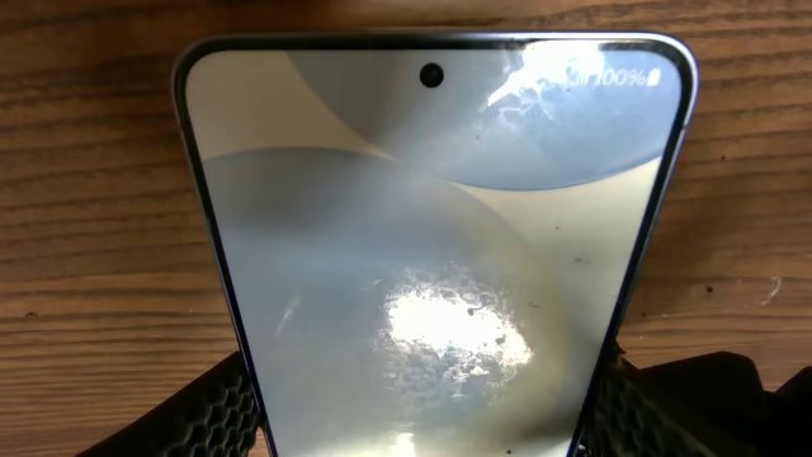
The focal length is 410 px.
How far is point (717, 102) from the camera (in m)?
0.117
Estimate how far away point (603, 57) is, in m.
0.056
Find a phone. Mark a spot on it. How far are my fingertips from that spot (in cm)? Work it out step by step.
Where the fingertips would meet: at (402, 375), depth: about 9.5 cm
Phone: at (433, 169), depth: about 6.3 cm
Ahead = object depth - fingertip depth = 6.3 - 9.5 = -3.2 cm
Right of the fingertips: about 0.5 cm
Down from the fingertips: about -4.3 cm
Straight-line distance = sqrt(ahead^2 + right^2 + down^2) = sqrt((-3.2)^2 + 0.5^2 + (-4.3)^2) = 5.4 cm
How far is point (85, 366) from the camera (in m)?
0.137
